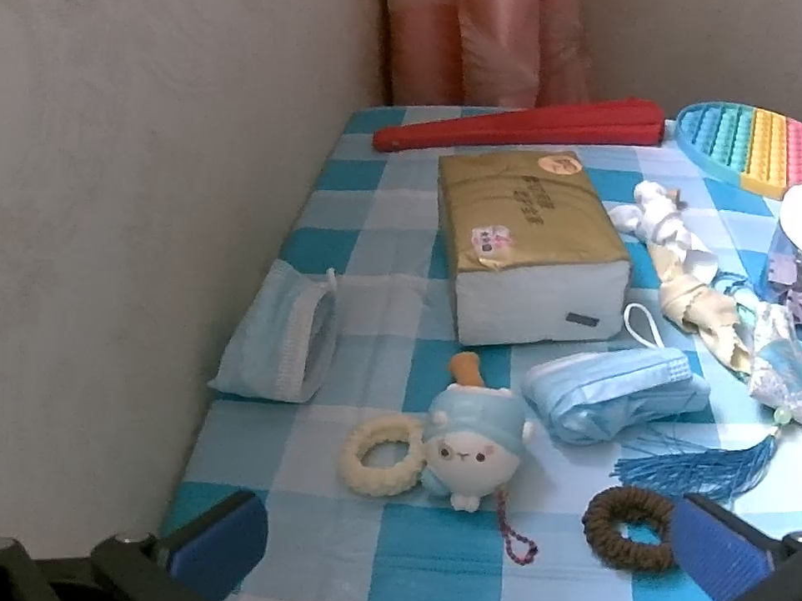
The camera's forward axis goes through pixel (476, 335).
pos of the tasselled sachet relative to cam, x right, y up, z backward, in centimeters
(16.2, -0.8, -30.2)
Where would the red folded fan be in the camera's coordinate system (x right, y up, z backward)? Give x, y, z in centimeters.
(4.3, 19.2, -53.3)
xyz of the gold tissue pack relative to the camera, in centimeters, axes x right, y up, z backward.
(2.9, 5.2, -31.6)
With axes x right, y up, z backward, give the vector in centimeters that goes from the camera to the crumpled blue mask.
(6.6, -2.1, -28.2)
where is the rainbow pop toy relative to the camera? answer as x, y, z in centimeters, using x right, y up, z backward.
(28.3, 19.7, -53.8)
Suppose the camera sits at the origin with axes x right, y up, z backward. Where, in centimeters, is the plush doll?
(0.1, -4.0, -25.2)
